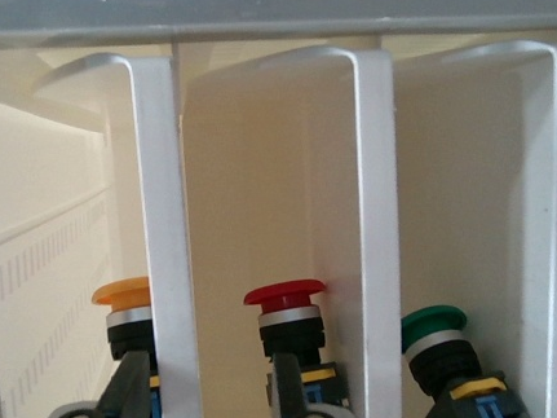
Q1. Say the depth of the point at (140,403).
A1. I'd say 5.8 inches.

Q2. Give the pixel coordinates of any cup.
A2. This photo doesn't show any cup.

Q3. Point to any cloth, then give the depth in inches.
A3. I can't spot any cloth.

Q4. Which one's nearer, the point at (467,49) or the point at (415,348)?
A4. Should be the point at (467,49).

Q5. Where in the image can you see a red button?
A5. (284,298)

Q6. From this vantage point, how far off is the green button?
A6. 9.2 inches from the camera.

